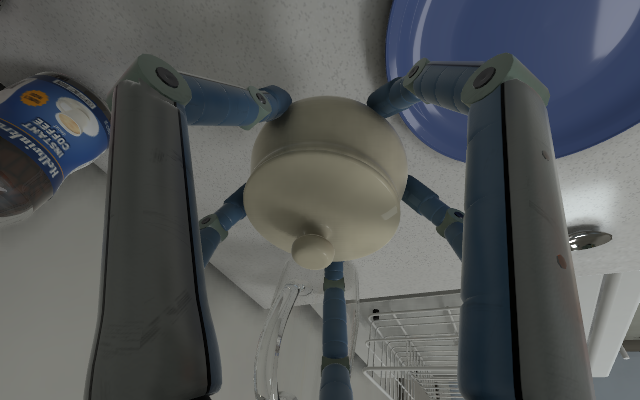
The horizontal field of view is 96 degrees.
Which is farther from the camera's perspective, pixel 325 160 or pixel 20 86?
pixel 20 86

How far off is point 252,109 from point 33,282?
1.027 feet

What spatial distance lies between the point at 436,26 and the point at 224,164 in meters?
0.230

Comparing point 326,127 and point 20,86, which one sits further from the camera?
point 20,86

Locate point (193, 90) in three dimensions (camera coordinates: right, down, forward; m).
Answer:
(-0.034, -0.029, 0.078)

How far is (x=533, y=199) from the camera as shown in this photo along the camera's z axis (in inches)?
1.84

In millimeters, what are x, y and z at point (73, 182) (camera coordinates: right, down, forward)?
(-270, -19, 320)

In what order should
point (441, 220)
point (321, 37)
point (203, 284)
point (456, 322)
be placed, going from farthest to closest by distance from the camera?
point (456, 322)
point (321, 37)
point (441, 220)
point (203, 284)

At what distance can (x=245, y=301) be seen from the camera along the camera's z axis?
517 millimetres

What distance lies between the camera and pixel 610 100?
0.208 meters

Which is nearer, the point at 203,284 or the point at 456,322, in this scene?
the point at 203,284

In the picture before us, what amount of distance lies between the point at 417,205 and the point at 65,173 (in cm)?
28.7

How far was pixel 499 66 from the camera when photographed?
67 millimetres

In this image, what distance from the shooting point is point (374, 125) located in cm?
13.5

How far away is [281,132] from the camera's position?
0.135 meters

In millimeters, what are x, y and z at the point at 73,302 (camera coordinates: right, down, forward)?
(-249, 104, 295)

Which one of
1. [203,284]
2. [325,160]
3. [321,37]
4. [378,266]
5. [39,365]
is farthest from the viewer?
[378,266]

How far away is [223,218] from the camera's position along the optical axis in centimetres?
15.9

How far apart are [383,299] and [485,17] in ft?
1.583

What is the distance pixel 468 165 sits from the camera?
0.060 meters

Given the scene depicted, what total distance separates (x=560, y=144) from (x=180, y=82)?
0.899ft

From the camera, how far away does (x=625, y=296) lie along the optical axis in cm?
48.0
